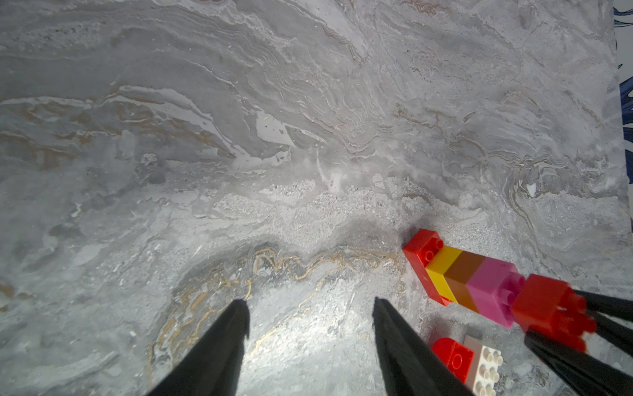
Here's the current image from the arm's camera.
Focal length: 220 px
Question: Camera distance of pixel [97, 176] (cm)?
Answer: 14.0 cm.

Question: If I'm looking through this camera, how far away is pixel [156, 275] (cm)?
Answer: 15.0 cm.

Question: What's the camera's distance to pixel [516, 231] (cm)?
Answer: 28.6 cm.

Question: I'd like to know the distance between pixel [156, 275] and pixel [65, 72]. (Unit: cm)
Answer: 13.1 cm.

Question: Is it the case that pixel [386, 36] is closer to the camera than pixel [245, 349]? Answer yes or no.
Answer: No.

